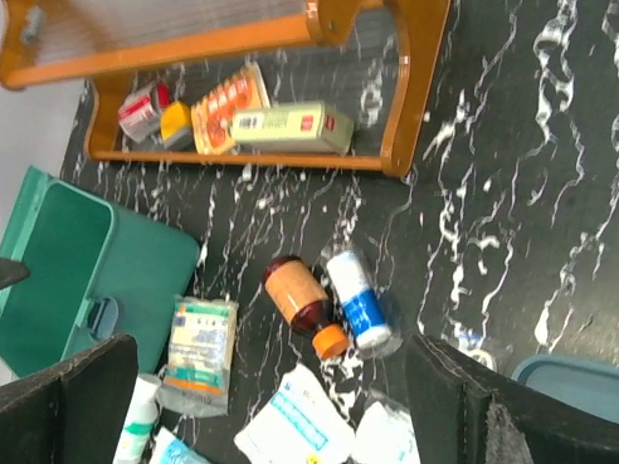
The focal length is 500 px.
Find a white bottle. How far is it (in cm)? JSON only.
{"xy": [142, 410], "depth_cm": 54.3}
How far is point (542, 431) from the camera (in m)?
0.07
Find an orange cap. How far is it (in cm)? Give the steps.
Position in the image: (330, 341)
Opposite edges: (316, 350), (345, 333)
Size in pixels = sqrt((345 - 316)**2 + (350 - 333)**2) = 34 px
True size ~ 2.8 cm
Depth = focal length * true size / size in pixels = 500 * 2.8 / 34 = 41.2 cm
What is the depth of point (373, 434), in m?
0.40
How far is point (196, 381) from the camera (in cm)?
52.2
